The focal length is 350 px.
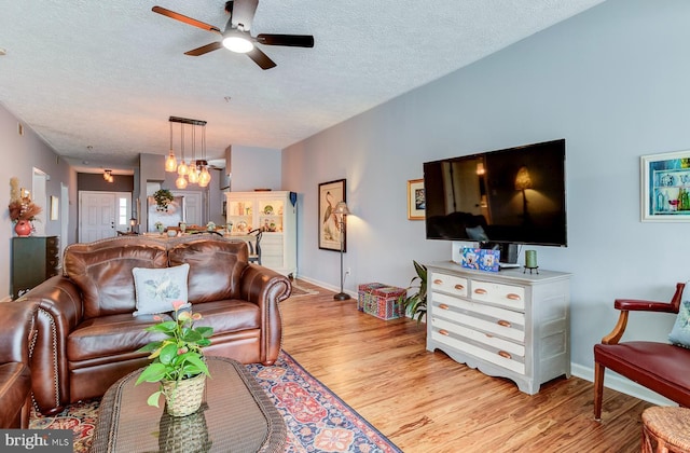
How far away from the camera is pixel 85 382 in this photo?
7.34 feet

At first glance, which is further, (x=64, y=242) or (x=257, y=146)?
(x=64, y=242)

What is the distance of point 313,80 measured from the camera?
3.91 metres

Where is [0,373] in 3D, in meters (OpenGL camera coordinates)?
(-1.52, -0.65, -1.55)

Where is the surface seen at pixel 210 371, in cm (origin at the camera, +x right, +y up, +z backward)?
(-70, -76, -183)

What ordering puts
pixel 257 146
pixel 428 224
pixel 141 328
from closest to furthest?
1. pixel 141 328
2. pixel 428 224
3. pixel 257 146

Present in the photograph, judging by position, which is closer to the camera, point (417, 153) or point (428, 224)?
point (428, 224)

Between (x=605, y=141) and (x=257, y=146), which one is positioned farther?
(x=257, y=146)

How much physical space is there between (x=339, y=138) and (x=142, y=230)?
6052mm

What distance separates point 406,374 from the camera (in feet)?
8.98

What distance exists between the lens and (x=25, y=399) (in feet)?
5.42

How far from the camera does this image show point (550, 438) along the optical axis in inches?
77.0

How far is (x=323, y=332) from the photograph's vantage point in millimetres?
3715

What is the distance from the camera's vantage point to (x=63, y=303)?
224 centimetres

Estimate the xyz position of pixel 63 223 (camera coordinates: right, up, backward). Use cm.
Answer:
(-755, 7, -942)

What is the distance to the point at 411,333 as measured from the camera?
12.1 ft

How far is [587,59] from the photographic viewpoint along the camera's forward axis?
8.72 feet

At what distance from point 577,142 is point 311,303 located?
11.9ft

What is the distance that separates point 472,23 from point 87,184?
41.3 feet

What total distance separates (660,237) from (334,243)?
4.16 meters

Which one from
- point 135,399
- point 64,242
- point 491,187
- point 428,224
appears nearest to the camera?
point 135,399

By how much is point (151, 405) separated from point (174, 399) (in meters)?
0.08

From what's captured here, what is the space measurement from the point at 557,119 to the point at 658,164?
30.8 inches
